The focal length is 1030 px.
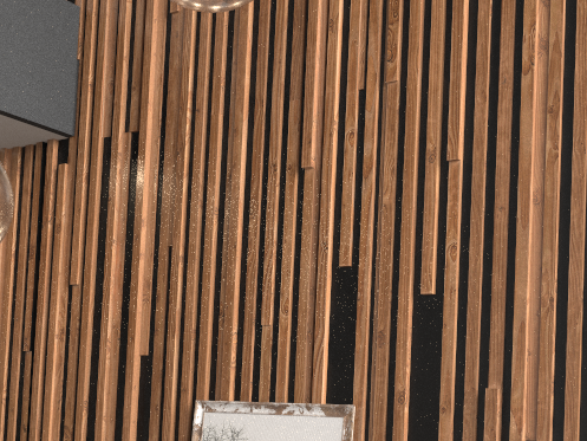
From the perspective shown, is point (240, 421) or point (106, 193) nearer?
point (240, 421)

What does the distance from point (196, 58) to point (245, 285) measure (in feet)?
3.34

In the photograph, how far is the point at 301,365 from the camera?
383 cm

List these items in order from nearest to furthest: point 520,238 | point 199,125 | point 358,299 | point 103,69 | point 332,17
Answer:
point 520,238
point 358,299
point 332,17
point 199,125
point 103,69

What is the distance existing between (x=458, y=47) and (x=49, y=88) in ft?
6.26

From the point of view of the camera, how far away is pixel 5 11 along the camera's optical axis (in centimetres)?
450

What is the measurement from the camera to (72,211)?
4.70 metres

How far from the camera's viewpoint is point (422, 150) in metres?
3.75

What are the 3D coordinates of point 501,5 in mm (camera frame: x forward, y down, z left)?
(3692, -713, -696)

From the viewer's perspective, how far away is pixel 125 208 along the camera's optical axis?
4.50 m

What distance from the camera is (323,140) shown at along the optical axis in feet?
13.1

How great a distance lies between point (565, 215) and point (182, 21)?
75.4 inches

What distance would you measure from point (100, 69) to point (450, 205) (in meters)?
1.89

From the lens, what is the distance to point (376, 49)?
3.92 meters

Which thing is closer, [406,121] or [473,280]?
[473,280]

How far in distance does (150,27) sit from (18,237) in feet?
3.85

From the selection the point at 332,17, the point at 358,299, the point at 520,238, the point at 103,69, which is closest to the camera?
the point at 520,238

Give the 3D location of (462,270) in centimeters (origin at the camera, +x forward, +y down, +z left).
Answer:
(357, 17, -57)

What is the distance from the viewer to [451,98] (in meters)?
3.68

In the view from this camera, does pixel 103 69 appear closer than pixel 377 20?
No

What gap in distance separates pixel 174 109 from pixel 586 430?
2.18 meters

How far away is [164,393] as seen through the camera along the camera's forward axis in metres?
4.16

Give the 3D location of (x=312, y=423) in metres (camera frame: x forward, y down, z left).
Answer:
(3.72, 0.74, -0.07)
